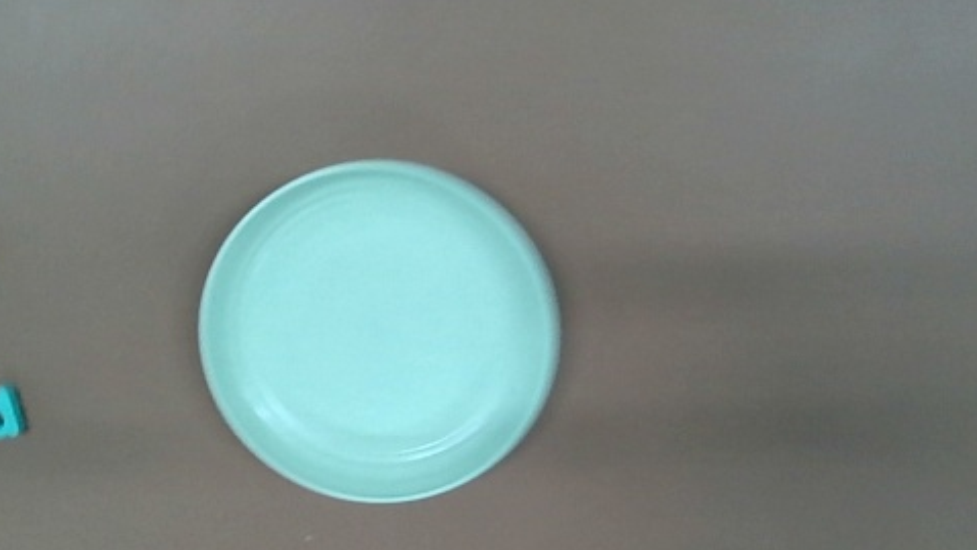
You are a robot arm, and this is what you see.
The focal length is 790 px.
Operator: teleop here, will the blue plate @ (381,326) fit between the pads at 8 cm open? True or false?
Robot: false
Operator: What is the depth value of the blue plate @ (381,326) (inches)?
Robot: 18.1 in
